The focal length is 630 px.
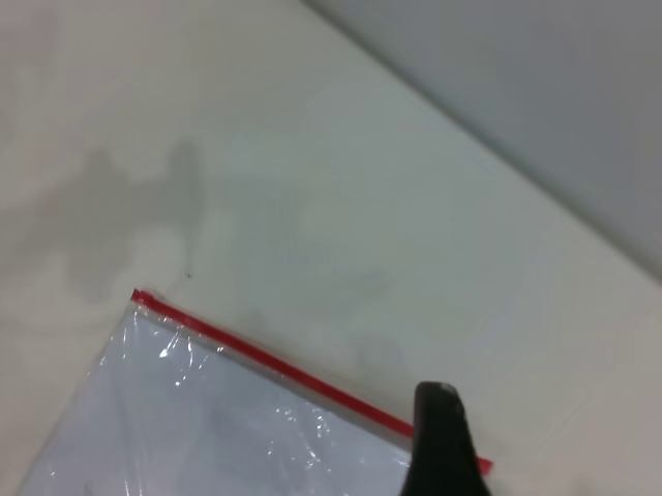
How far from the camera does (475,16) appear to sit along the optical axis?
42.2cm

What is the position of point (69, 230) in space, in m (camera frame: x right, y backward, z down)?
(-0.235, -0.584, -0.021)

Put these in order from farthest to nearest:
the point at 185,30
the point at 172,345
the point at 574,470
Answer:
the point at 185,30 > the point at 172,345 > the point at 574,470

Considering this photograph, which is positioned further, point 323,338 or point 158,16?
point 158,16

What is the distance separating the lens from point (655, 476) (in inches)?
16.64

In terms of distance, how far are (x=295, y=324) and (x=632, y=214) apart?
0.26m

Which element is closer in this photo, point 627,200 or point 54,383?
point 627,200

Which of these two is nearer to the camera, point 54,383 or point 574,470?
point 574,470

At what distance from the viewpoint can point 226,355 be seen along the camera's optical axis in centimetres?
51.0

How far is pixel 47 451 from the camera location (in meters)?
0.51

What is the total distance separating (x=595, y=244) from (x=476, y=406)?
157 mm

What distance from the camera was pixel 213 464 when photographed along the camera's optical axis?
0.48 metres

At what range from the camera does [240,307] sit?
52.3 cm

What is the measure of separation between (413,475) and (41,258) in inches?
21.96

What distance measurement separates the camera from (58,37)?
0.68 metres

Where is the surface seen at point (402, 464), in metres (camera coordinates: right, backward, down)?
(0.055, -0.454, 0.152)

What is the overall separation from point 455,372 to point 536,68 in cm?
22.1

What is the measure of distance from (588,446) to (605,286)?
0.12 meters

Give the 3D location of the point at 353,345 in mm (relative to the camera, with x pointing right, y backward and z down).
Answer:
(22, -493, 73)

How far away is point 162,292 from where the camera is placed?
1.779ft

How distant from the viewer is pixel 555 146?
45.8 centimetres

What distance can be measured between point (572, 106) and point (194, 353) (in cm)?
33.7

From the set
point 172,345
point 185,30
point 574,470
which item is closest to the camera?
point 574,470
